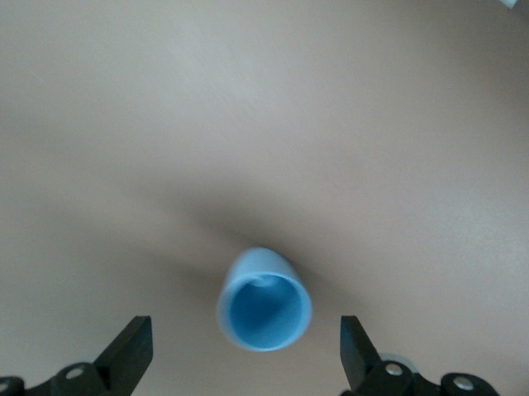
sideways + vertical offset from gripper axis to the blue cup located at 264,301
Right by 0.7 cm, down by 7.1 cm

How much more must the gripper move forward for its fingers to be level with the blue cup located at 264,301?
Around 19.9 cm

